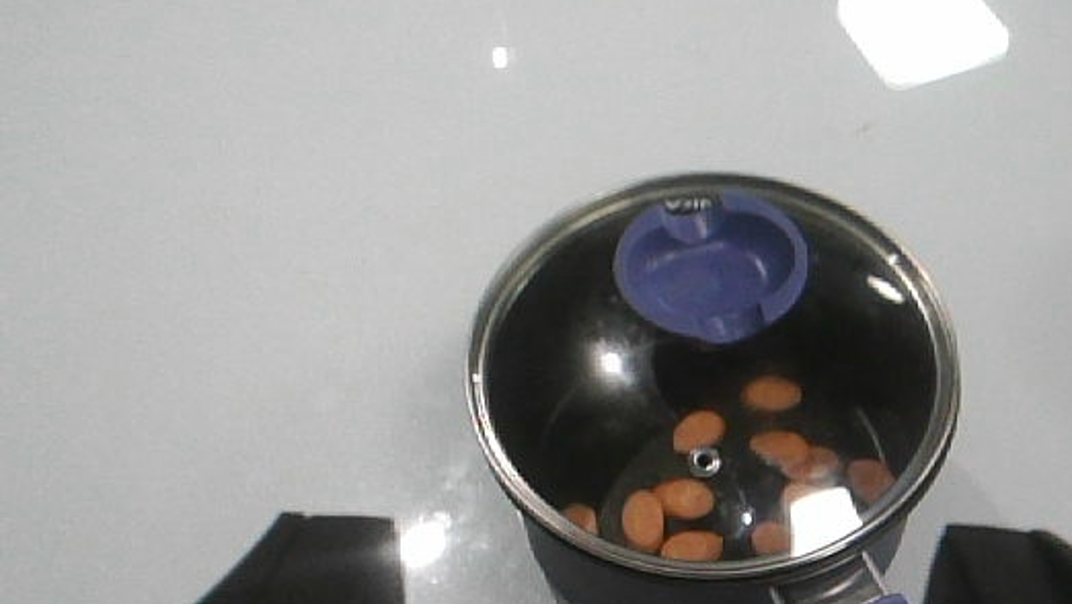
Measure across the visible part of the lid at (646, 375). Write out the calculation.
Actual span ≈ 16.8 cm
Edges: (471, 375), (955, 375)
Span in pixels = 955 − 471 = 484 px
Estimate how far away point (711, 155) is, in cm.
54.3
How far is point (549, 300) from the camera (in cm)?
39.2
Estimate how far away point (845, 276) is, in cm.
37.6
